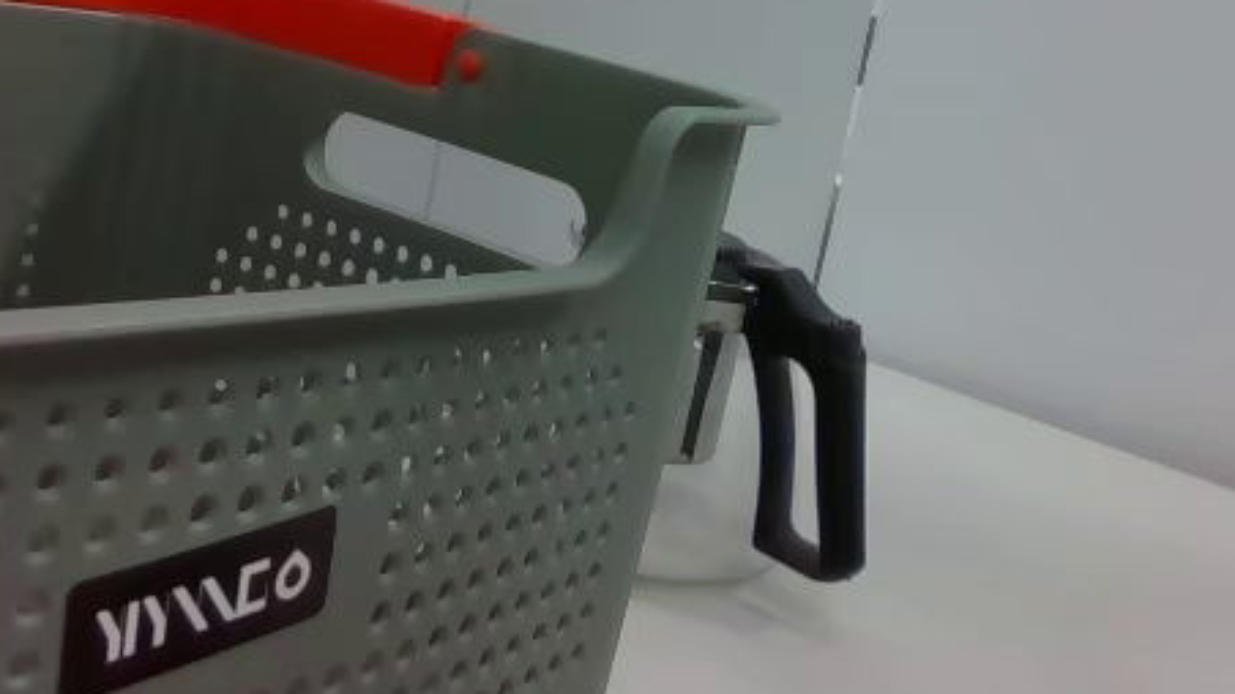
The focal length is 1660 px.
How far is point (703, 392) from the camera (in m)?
0.625
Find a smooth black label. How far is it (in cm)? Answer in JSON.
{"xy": [151, 618], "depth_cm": 28.1}
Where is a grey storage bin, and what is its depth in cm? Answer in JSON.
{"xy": [91, 353], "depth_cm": 25.8}
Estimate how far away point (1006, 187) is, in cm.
96.8
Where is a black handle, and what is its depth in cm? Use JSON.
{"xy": [788, 323], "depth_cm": 59.1}
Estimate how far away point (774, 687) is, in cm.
54.6
